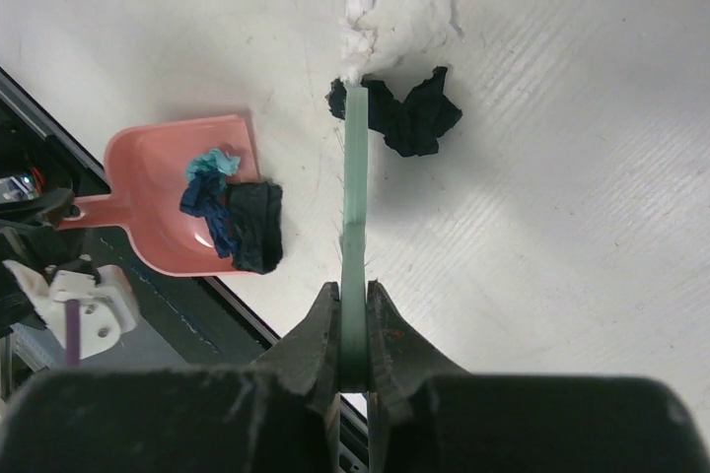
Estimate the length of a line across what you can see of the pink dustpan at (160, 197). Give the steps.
Real size ~ 13.2 cm
Endpoints: (144, 261), (181, 121)
Apparent size = sqrt((181 - 144)**2 + (261 - 121)**2) = 145 px
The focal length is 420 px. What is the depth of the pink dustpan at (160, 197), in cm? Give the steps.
Depth = focal length * real size / apparent size = 420 * 13.2 / 145 = 38.2 cm
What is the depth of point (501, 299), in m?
0.30
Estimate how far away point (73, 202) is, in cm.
36.5
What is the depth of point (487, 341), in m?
0.32
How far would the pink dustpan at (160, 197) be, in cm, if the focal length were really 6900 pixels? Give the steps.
Depth = focal length * real size / apparent size = 6900 * 13.2 / 145 = 628.1 cm
